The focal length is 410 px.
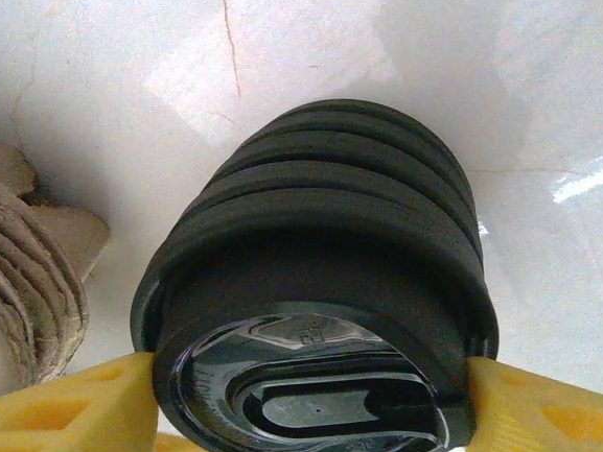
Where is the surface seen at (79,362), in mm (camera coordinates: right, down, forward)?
(-129, 80, 238)

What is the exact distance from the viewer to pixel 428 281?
0.269 ft

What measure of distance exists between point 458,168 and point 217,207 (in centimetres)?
7.4

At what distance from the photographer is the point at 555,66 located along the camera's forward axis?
11.0 centimetres

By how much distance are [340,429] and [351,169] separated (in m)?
0.060

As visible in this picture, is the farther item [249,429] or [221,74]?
[221,74]

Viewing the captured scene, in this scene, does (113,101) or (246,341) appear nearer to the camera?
(246,341)

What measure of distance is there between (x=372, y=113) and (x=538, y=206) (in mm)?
61

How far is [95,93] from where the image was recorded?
0.153 m

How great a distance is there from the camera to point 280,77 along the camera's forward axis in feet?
0.432

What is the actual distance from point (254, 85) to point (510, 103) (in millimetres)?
79

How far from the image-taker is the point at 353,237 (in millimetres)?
79

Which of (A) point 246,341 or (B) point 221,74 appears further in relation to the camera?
(B) point 221,74

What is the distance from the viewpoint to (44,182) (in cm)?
18.1

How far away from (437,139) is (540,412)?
0.078m

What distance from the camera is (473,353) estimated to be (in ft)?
0.311

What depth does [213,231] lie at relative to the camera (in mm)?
81

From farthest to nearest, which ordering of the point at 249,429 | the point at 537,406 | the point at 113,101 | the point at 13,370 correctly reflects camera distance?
1. the point at 113,101
2. the point at 13,370
3. the point at 249,429
4. the point at 537,406

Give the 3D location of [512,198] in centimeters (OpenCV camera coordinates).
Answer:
(6.7, -0.9, 12.9)

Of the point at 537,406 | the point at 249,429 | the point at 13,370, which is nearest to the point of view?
the point at 537,406

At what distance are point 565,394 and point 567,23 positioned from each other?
0.092m

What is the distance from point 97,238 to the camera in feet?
0.568

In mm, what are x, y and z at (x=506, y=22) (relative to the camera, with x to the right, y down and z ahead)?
(55, -54, 109)
